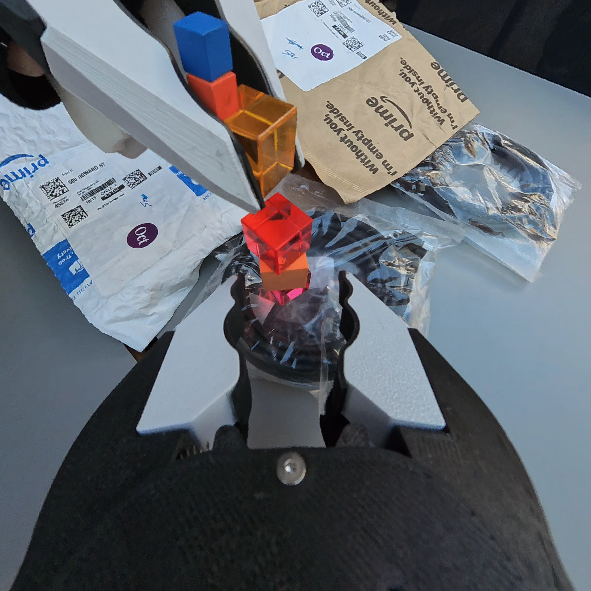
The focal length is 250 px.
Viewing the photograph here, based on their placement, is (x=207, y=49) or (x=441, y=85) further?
(x=441, y=85)

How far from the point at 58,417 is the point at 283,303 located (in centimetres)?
17.4

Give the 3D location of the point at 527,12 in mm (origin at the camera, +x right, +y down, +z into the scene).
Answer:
(373, -455, 398)

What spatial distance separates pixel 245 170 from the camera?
0.280 feet

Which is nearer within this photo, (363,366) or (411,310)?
(363,366)

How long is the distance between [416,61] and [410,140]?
112mm

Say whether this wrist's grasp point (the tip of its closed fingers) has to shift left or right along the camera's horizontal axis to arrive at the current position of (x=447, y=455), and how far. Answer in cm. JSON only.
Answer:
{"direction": "right", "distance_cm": 3.6}

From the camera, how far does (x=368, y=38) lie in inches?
10.88

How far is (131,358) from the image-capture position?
0.187 meters

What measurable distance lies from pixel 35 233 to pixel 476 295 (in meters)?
0.373

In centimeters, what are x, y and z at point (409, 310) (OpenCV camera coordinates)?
(7.1, 0.9, 15.5)

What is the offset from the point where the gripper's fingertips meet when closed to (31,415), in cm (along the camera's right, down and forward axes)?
(-18.0, 9.6, 1.8)

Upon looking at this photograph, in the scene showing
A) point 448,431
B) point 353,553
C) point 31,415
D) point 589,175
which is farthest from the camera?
point 589,175

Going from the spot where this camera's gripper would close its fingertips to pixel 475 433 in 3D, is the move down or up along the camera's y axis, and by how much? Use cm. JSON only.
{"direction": "down", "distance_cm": 4.6}

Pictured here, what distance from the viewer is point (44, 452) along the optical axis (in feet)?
0.532

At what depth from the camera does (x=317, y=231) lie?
191mm

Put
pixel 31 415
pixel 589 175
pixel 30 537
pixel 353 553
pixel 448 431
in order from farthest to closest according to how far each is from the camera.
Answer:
pixel 589 175 > pixel 31 415 > pixel 30 537 > pixel 448 431 > pixel 353 553

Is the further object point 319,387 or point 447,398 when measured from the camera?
point 319,387

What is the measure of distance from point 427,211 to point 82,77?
0.856ft

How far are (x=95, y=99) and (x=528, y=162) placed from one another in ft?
1.153

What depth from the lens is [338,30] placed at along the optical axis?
0.276 metres

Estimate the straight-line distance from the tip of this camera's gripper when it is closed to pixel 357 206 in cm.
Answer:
9.4

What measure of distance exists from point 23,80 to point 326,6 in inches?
13.62

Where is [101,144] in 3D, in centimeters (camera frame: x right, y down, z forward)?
(-7.6, -5.9, 9.7)

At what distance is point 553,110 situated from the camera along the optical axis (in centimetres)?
31.4

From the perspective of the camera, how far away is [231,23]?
0.263 ft

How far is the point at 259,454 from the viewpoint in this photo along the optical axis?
5.2 centimetres
